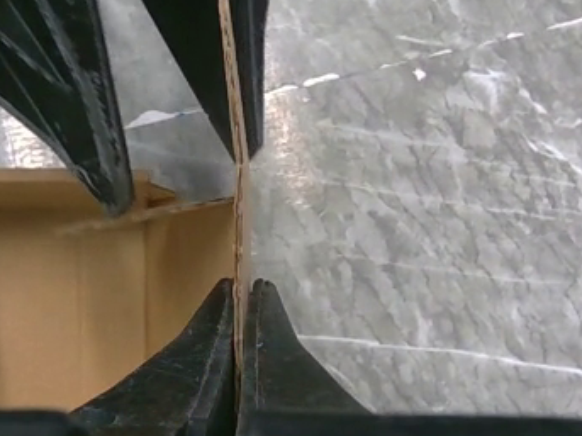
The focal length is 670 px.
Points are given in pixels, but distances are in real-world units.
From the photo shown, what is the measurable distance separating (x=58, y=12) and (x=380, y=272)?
21.6 centimetres

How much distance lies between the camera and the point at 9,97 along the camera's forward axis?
0.19 metres

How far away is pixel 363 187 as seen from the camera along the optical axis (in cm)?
33.7

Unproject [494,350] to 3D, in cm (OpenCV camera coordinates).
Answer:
(10.0, 6.5, 33.3)

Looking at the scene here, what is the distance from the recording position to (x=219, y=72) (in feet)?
0.71

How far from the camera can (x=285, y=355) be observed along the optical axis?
0.323ft

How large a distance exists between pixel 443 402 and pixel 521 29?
7.79 inches

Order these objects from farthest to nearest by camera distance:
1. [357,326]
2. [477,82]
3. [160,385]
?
[477,82] > [357,326] > [160,385]

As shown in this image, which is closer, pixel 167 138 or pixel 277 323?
pixel 277 323

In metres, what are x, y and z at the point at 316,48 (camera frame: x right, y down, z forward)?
(0.013, -0.087, 0.344)

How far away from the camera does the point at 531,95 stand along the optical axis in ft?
1.15

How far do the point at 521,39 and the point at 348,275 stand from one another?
6.15 inches

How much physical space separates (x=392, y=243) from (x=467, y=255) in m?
0.04

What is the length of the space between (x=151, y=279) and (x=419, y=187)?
5.53 inches

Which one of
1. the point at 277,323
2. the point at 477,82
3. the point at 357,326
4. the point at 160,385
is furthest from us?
the point at 477,82

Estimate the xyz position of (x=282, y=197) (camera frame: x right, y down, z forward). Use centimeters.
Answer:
(-0.4, -1.0, 33.3)

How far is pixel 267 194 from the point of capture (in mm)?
332

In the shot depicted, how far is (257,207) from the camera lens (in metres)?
0.33

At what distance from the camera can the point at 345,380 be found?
32.4 centimetres

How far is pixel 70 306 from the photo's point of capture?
0.31 metres

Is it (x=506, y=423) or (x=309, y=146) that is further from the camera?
(x=309, y=146)

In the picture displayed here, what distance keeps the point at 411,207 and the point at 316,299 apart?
67 millimetres

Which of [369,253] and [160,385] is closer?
[160,385]
